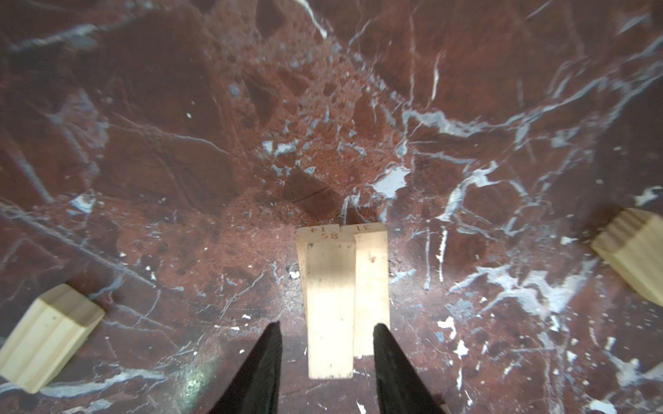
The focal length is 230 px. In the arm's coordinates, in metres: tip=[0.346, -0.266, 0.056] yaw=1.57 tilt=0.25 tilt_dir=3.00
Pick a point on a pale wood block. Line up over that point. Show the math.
Pale wood block: at (325, 246)
Going straight down, the gripper lands at: (326, 304)
Gap right in the image ≈ 0.000 m
Gap up in the image ≈ 0.029 m
Image right, in the arm's axes = (cos(yaw), sin(yaw)) = (cos(1.57), sin(1.57)) = (0.001, 1.000)
Image up, in the arm's axes = (-sin(yaw), cos(yaw)) = (-1.000, 0.001)
Move = gap right * image right + gap up * image up = 0.000 * (0.001, 1.000) + 0.029 * (-1.000, 0.001) = (-0.029, 0.000) m
Target = tip + move = (0.346, -0.266) + (-0.029, 0.000) = (0.317, -0.266) m
Distance to move = sqrt((-0.029)^2 + 0.000^2) = 0.029 m
Lined up before moving (within 0.02 m)? 0.029 >= 0.02, so no
